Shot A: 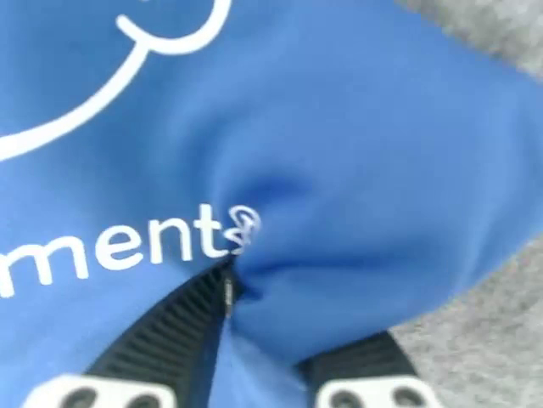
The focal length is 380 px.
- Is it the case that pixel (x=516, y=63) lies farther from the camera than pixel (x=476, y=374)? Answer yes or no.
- No.
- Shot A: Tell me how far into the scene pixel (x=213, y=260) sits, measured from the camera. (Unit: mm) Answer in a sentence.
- The camera sees pixel (x=213, y=260) at a depth of 118 millimeters.
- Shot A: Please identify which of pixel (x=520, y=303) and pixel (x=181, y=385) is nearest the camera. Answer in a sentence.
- Between pixel (x=520, y=303) and pixel (x=181, y=385), the one that comes first in depth is pixel (x=181, y=385).
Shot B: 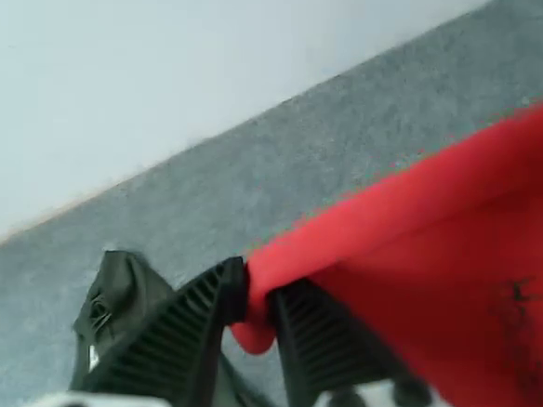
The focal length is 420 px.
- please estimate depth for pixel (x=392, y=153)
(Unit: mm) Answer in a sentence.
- From the lens, pixel (x=392, y=153) is about 414 millimeters away.
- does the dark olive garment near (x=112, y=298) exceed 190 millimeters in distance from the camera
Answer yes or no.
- Yes.
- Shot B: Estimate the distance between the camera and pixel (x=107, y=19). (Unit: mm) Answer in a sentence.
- By my estimate, pixel (x=107, y=19) is 386 millimeters from the camera.
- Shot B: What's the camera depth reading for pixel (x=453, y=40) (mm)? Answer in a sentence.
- The camera's distance to pixel (x=453, y=40) comes out to 461 millimeters.
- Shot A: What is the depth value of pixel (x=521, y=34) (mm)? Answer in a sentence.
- Seen from the camera, pixel (x=521, y=34) lies at a depth of 86 millimeters.
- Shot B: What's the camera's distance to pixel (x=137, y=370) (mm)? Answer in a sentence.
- In camera coordinates, pixel (x=137, y=370) has a depth of 85 millimeters.
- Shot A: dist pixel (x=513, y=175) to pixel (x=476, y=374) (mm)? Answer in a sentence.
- The actual distance between pixel (x=513, y=175) and pixel (x=476, y=374) is close to 77 millimeters.
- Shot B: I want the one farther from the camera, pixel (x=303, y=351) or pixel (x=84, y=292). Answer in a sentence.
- As for pixel (x=303, y=351) and pixel (x=84, y=292), the farther away is pixel (x=84, y=292).
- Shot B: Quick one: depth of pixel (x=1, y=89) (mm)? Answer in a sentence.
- Measured from the camera, pixel (x=1, y=89) is 412 millimeters away.
